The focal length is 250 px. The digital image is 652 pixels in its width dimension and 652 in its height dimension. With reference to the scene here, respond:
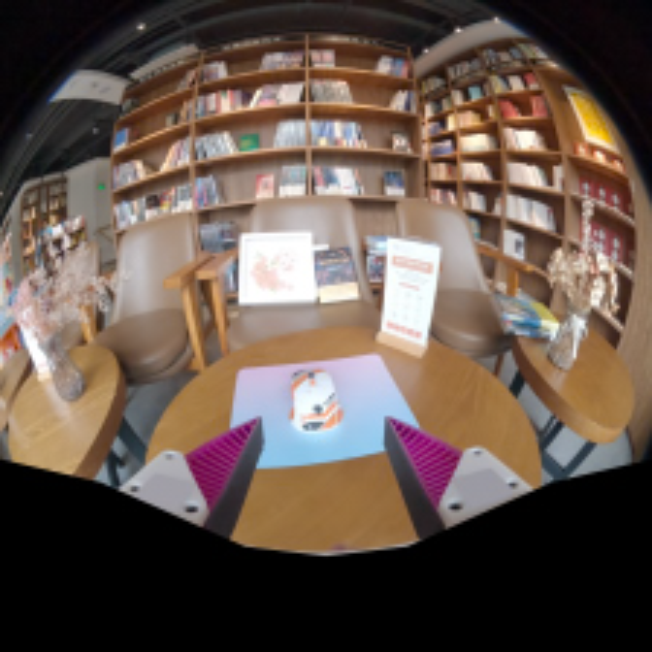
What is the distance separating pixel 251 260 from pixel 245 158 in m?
1.22

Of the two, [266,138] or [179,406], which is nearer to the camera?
[179,406]

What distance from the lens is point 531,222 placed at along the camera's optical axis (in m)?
1.55

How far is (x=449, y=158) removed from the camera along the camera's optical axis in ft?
8.19

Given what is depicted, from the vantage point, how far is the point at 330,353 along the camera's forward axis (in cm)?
48.3

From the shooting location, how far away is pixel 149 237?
89.4 cm

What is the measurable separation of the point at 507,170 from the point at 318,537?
2.66 meters

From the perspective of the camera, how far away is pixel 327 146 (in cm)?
145.2

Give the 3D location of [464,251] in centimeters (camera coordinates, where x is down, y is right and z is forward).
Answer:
(-35.2, 66.3, 106.1)

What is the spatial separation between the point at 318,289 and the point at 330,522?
2.646ft

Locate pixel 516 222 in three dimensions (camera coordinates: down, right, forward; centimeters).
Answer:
(-94.0, 174.7, 168.9)

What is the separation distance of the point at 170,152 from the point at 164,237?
1.09 metres

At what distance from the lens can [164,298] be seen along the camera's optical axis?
3.081 feet

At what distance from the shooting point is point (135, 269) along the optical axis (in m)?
0.89

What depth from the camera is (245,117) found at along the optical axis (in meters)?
1.35

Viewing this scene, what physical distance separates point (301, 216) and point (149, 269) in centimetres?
71.1

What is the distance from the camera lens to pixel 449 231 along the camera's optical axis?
1044 millimetres

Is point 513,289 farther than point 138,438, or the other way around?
point 513,289

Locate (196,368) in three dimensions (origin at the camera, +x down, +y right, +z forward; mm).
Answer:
(155, -467, 826)

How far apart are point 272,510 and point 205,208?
6.177 feet

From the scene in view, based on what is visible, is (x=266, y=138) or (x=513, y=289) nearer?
(x=513, y=289)

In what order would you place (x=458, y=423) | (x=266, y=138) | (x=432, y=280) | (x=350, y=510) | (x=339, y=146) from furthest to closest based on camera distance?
(x=266, y=138) → (x=339, y=146) → (x=432, y=280) → (x=458, y=423) → (x=350, y=510)

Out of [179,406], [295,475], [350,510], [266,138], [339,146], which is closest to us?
[350,510]
